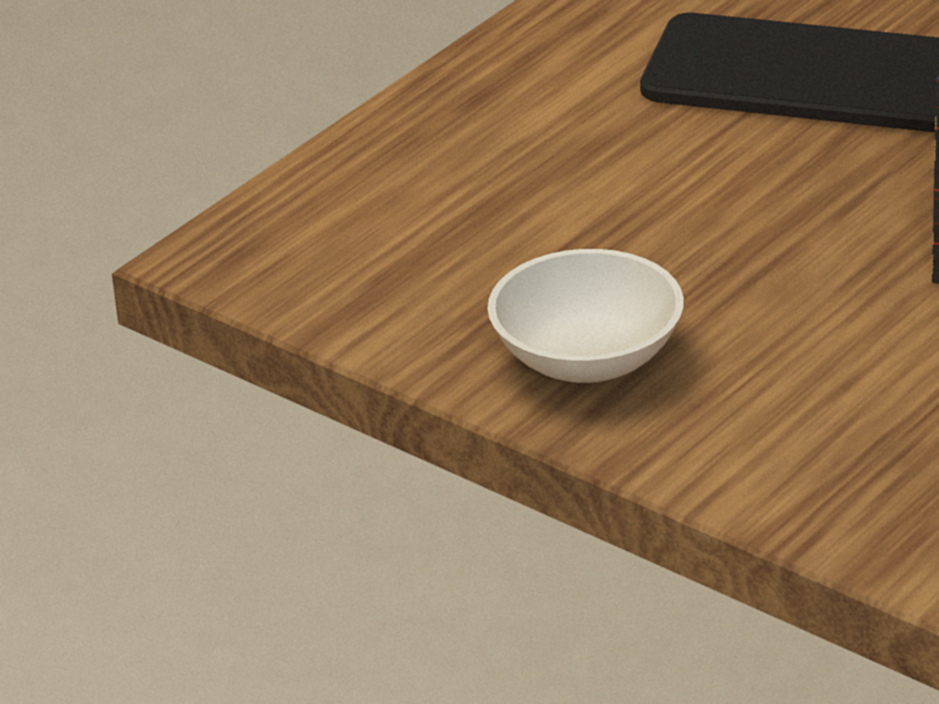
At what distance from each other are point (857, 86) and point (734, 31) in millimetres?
74

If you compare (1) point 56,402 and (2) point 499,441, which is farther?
(1) point 56,402

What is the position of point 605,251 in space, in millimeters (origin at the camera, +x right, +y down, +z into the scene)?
(56, -41, 1505)

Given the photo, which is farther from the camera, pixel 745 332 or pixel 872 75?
pixel 872 75

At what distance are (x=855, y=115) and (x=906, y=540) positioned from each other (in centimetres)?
29.4

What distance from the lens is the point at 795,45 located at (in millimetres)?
1664

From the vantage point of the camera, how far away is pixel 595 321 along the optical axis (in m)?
1.503

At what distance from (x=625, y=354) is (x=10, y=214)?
1.612 meters

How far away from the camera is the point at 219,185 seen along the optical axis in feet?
9.884

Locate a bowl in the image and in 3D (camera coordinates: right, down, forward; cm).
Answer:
(586, 313), at (4.8, -1.6, 150.5)

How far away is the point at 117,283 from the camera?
156.2cm

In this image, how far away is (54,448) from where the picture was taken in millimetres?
2729

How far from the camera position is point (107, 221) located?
2.978m

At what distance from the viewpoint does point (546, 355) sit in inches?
57.00

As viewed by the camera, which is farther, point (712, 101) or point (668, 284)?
point (712, 101)

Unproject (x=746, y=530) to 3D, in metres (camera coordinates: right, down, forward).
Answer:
(0.105, 0.067, 1.392)

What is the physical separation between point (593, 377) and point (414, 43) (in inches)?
68.92

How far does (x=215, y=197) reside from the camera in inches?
118.04
